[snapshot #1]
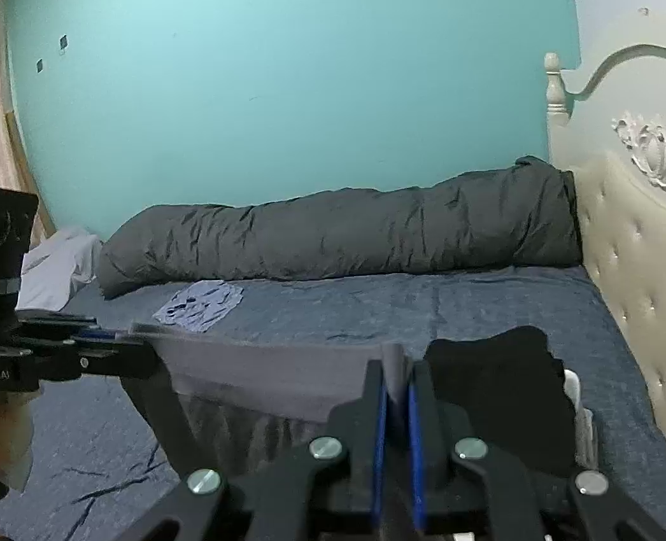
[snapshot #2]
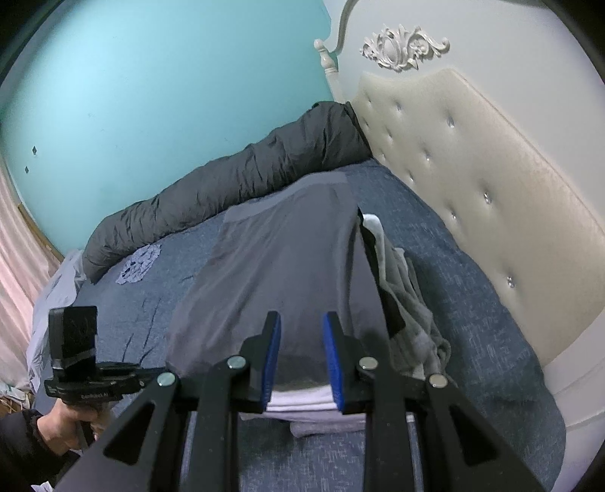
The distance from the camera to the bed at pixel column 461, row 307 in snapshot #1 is 94 cm.
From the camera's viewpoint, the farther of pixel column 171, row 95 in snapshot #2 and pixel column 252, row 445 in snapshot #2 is pixel column 171, row 95 in snapshot #2.
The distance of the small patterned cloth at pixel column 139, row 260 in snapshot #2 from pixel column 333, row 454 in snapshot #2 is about 113 cm.
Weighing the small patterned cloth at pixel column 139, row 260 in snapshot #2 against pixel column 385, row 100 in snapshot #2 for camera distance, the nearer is pixel column 385, row 100 in snapshot #2.
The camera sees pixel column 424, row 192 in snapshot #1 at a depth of 116 cm.
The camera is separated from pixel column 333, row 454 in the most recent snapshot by 24 cm.
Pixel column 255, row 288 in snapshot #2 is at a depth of 19 cm.
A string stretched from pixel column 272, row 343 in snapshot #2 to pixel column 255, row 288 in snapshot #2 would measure 10 cm.
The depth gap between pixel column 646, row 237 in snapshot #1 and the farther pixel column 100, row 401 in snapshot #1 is 38 cm.
